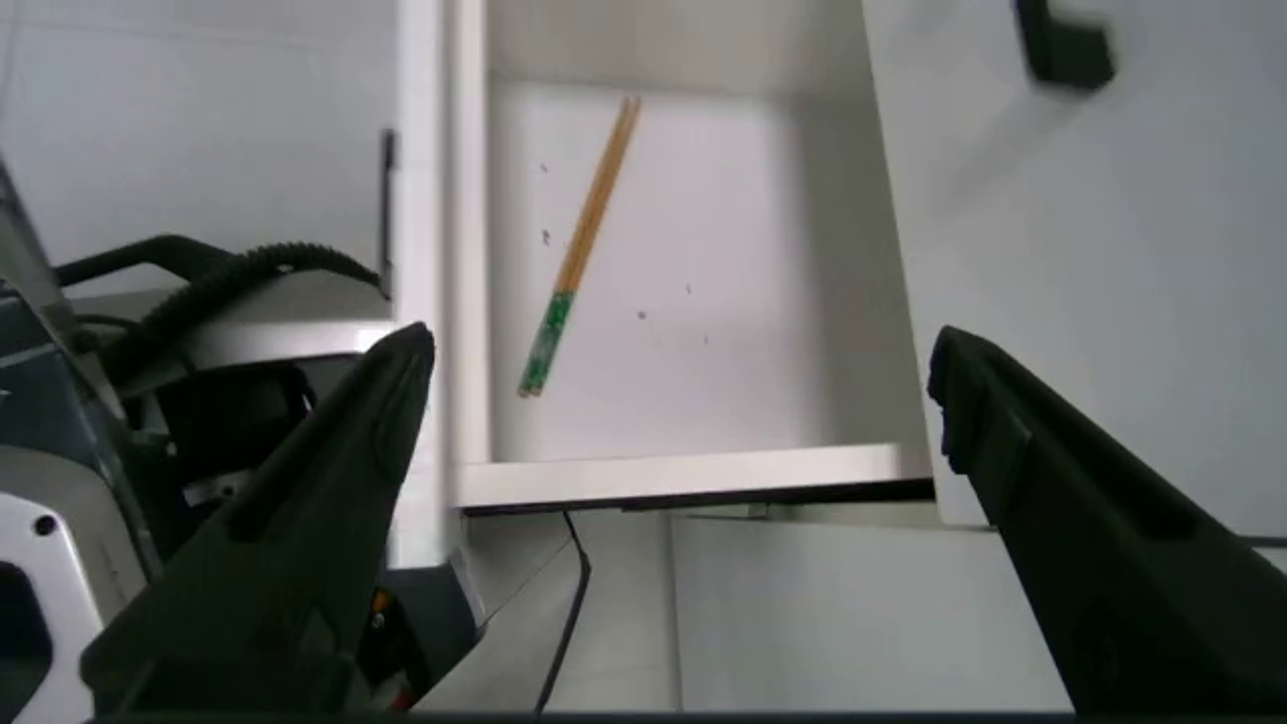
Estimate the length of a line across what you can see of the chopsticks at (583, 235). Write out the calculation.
True size ~ 22.7 cm
Endpoints: (527, 396), (633, 96)
Apparent size = sqrt((633 - 527)**2 + (396 - 96)**2) = 318 px
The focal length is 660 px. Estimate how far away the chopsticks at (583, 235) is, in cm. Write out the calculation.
Distance = focal length * true size / apparent size = 660 * 22.7 / 318 = 47.1 cm
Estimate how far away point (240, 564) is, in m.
0.072
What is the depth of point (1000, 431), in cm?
10.0
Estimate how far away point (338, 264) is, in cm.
57.6
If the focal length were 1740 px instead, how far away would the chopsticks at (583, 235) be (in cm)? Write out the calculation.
Distance = focal length * true size / apparent size = 1740 * 22.7 / 318 = 124.2 cm
